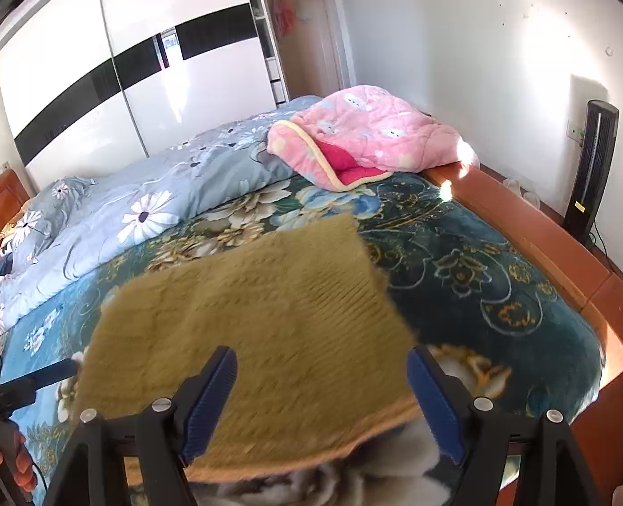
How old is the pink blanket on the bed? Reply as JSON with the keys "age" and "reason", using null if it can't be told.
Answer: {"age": null, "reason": "The photo does not show how old the blanket is."}
Is the separation between the light blue floral duvet at x=142, y=203 and the camera under 100 cm? Write 1 for yes and 0 for no.
Answer: 1
What's the distance to the surface at x=510, y=362 from the camera position?
Answer: I'd estimate 21.3 cm.
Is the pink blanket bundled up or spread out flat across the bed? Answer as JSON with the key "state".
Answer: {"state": "bundled up"}
Work out how much farther the pink quilt at x=365, y=136 lies from the camera than the sweater at x=250, y=336 does.
Answer: Around 37.8 cm, I think.
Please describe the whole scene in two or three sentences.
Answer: A bed with a dark green floral cover has a mustard-brown knitted item lying on it, with a light blue floral duvet and a bundled pink blanket further back. A white wardrobe with a black stripe stands behind the bed, and a tall black device stands by the wall on the right. Two black gripper fingers with blue pads reach in from the bottom of the view.
